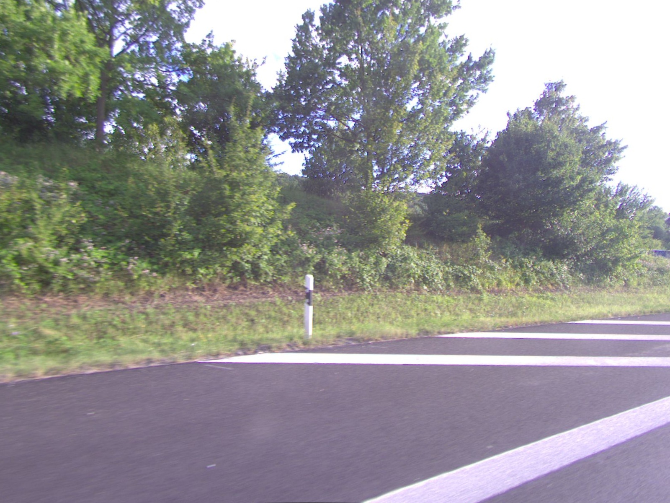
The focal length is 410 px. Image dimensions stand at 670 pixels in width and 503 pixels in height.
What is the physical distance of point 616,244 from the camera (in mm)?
18877

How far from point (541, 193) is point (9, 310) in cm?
1652

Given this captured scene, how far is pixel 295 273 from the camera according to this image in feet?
34.5

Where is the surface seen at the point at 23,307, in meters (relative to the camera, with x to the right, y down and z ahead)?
(-5.33, 0.91, 6.77)

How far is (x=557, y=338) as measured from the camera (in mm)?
7424

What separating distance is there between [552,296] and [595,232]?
6298 mm

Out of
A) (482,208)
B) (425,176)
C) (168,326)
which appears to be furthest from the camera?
(482,208)

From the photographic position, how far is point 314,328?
7.39 metres

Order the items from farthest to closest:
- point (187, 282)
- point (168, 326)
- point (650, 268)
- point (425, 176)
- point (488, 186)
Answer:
point (650, 268), point (488, 186), point (425, 176), point (187, 282), point (168, 326)

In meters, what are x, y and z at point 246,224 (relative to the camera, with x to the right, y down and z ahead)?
(-1.98, -0.57, 9.05)

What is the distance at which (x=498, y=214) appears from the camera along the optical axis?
1814cm

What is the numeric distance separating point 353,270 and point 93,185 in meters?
7.09

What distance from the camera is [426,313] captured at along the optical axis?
9117 millimetres

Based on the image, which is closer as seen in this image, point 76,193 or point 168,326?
point 168,326

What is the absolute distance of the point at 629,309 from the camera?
11744 millimetres

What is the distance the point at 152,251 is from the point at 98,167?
4.03 metres

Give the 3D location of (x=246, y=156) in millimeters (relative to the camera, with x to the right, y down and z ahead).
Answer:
(-2226, -2303, 10285)

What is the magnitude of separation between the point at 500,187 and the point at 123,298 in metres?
14.2

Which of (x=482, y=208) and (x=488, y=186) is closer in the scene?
(x=488, y=186)

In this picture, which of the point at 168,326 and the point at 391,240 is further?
the point at 391,240

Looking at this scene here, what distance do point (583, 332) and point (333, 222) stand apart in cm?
717

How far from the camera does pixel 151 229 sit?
367 inches

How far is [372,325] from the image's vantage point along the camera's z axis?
7849mm
